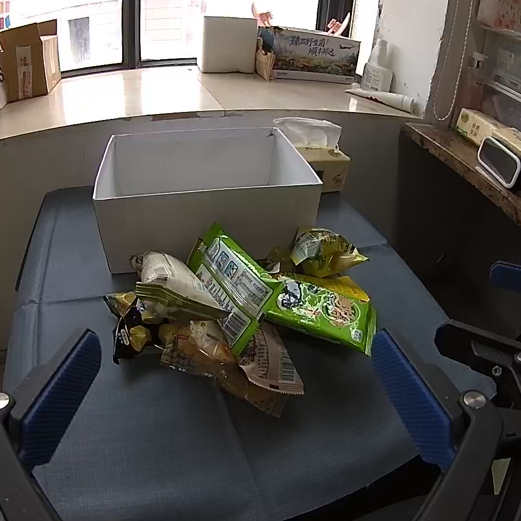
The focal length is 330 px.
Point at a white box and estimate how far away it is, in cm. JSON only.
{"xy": [154, 184], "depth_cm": 57.3}
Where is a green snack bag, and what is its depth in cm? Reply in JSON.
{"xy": [231, 275], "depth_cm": 32.5}
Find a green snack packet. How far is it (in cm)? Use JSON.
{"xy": [335, 317], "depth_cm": 31.7}
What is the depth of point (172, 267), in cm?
29.8
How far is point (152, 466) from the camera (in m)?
0.239
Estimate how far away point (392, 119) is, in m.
0.723
